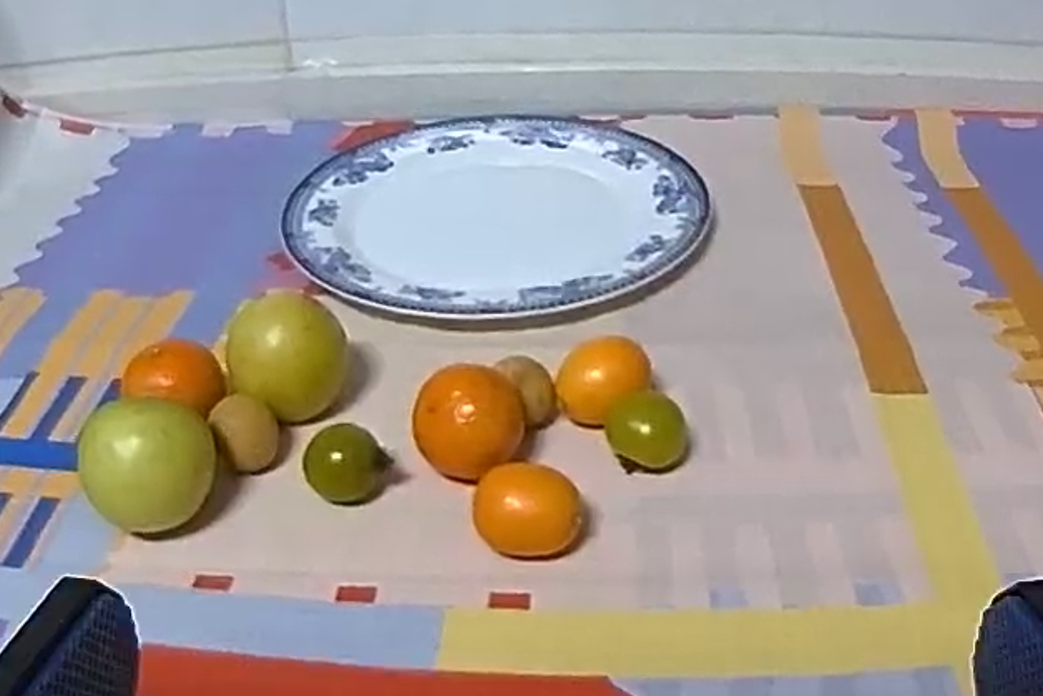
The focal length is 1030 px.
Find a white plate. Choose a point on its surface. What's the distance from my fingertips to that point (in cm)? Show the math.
Where the fingertips would meet: at (565, 562), depth ~ 12.9 cm
White plate: at (495, 220), depth ~ 53.1 cm
Forward = object depth - fingertip depth = 53.1 - 12.9 = 40.2 cm
Right of the fingertips ~ -3.3 cm
Down from the fingertips ~ -6.8 cm
Distance = sqrt(forward**2 + right**2 + down**2) = sqrt(40.2**2 + (-3.3)**2 + (-6.8)**2) = 40.9 cm
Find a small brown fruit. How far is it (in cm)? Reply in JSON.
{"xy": [246, 431], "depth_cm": 36.2}
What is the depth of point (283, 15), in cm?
62.3
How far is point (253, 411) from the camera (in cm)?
36.5
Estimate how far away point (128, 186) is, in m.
0.592
